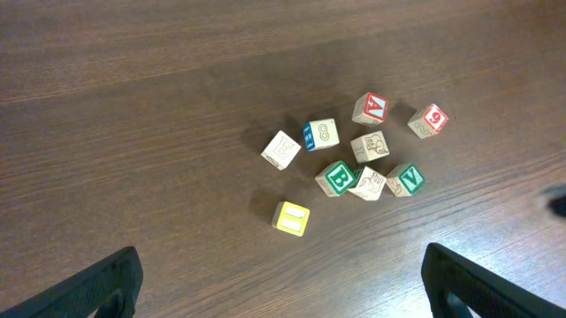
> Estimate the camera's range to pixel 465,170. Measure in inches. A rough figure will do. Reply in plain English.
Relative to the camera, pixel 465,170 sits at a depth of 16 in.
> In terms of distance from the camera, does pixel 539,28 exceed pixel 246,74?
Yep
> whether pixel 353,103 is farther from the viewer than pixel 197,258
Yep
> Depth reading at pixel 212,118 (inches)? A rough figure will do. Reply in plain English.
The scene depth at pixel 212,118 is 13 in.
